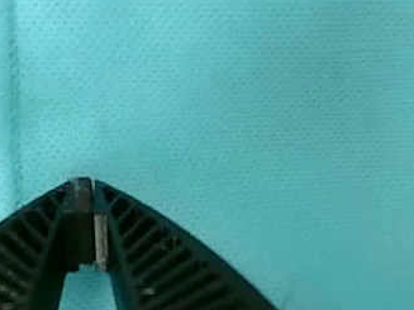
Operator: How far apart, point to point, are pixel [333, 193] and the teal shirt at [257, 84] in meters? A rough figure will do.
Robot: Roughly 0.03 m
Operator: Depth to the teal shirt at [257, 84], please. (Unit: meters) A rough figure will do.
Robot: Roughly 0.14 m
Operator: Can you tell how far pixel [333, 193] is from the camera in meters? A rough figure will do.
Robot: Roughly 0.15 m
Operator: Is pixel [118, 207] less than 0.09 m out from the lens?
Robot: No
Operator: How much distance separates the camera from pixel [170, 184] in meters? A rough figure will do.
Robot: Roughly 0.14 m
